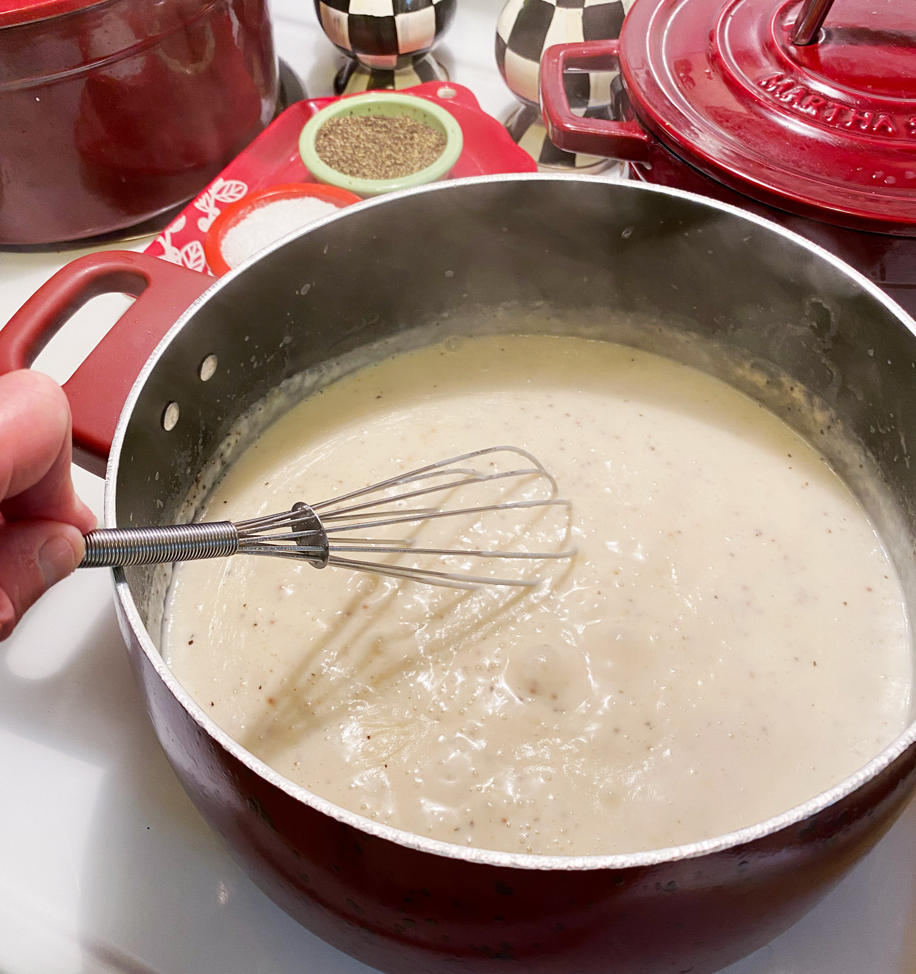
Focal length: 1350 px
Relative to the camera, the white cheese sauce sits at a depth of 45.2 cm.
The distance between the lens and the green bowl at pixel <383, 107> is 60.2 cm.
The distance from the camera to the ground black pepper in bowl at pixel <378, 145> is 58.6 cm.
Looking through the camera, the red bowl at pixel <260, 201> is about 56.1 cm away.
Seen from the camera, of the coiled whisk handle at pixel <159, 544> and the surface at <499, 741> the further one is the surface at <499, 741>.
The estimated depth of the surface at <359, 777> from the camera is 42.8 cm.
